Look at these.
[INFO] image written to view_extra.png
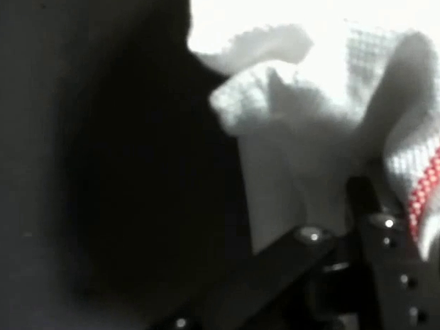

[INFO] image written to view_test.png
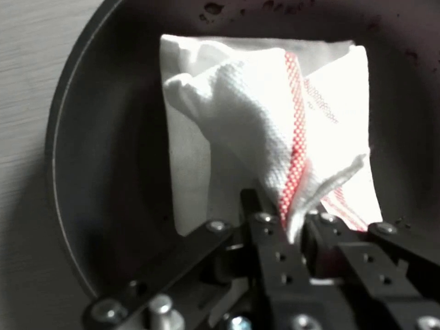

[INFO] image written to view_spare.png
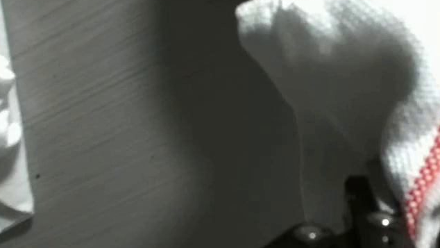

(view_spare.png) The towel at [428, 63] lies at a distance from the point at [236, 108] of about 200 millimeters.
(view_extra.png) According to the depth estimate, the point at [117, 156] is 196 millimeters from the camera.
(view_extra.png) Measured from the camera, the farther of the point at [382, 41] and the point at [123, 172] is the point at [123, 172].
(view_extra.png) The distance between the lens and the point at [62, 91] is 187 millimeters.
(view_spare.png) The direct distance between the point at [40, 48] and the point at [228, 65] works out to 106 millimeters.
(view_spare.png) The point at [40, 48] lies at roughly 312 millimeters from the camera.
